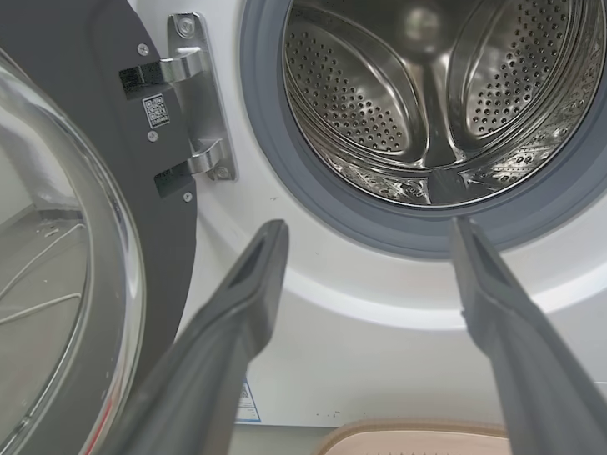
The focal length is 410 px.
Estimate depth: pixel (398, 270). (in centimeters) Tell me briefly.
Pixel (398, 270) is at a depth of 42.7 centimeters.

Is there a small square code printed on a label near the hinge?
Yes, there is a small square code on a label by the hinge.

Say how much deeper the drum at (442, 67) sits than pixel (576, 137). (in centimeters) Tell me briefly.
The range offset of the drum at (442, 67) beyond pixel (576, 137) is 30.0 centimeters.

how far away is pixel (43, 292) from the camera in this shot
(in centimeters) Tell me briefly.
Relative to the camera, pixel (43, 292) sits at a depth of 28.0 centimeters.

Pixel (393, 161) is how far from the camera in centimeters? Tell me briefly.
Pixel (393, 161) has a depth from the camera of 76.7 centimeters.

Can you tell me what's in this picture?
A robot gripper is pointed at an open front-loading washing machine, with its round door swung to the left and part of a pinkish item visible at the bottom.

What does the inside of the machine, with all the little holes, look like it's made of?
Shiny metal, likely stainless steel.

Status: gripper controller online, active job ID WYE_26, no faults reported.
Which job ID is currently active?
WYE_26

